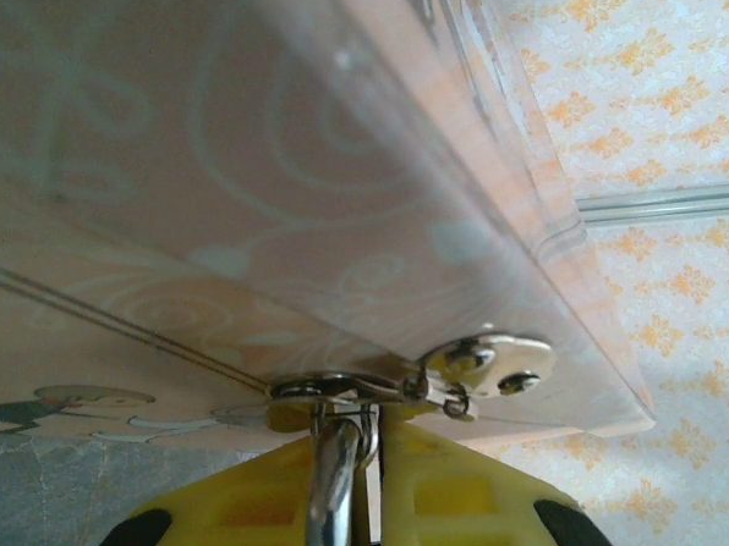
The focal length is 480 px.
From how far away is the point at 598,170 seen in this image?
683mm

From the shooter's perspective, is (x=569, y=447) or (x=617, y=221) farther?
(x=617, y=221)

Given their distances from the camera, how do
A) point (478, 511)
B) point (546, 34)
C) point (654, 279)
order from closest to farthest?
point (478, 511) < point (546, 34) < point (654, 279)

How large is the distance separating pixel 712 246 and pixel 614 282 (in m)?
0.150

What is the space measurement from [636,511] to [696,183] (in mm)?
466

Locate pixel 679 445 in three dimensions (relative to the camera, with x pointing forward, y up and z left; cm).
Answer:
(60.5, -21.7, -39.5)

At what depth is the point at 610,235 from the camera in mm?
738

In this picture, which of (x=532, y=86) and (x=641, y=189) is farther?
(x=641, y=189)

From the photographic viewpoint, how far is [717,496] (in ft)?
1.888

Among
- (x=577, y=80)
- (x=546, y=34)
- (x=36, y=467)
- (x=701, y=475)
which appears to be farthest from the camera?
(x=701, y=475)

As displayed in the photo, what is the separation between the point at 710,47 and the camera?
503 millimetres

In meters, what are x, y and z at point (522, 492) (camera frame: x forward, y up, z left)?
(0.065, -0.030, -0.021)

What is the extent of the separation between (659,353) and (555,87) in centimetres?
38.6

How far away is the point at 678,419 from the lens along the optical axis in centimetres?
61.7

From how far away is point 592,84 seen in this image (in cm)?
54.9

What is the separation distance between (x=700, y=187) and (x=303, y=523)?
2.740ft

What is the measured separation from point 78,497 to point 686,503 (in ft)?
2.192

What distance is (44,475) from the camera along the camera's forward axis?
0.147m

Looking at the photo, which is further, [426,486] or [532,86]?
[532,86]

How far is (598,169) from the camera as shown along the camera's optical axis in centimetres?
68.0

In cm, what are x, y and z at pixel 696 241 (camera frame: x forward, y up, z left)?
(70.8, 4.7, -49.0)

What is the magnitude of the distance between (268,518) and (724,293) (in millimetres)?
797

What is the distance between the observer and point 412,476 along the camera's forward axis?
0.071m
